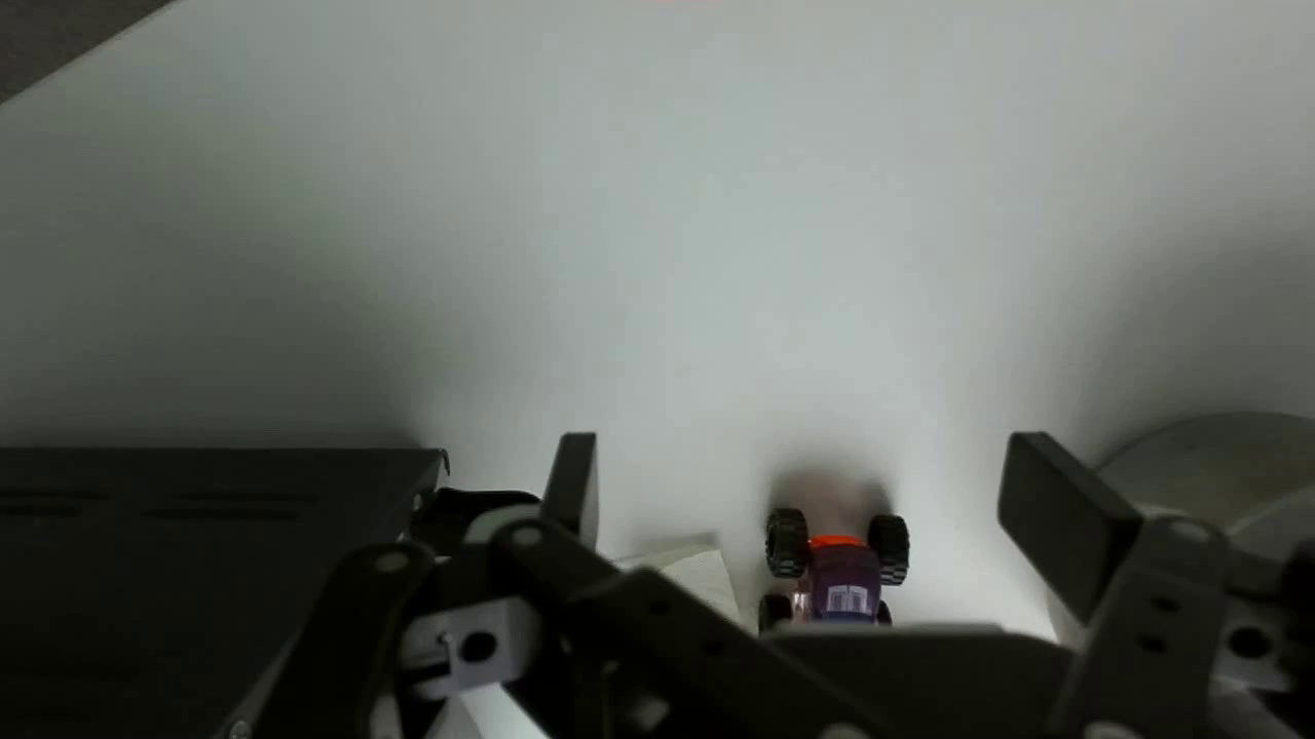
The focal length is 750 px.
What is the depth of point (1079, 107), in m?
0.250
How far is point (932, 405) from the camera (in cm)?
29.2
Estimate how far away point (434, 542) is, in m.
0.255
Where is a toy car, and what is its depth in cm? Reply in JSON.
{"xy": [837, 566], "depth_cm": 27.7}
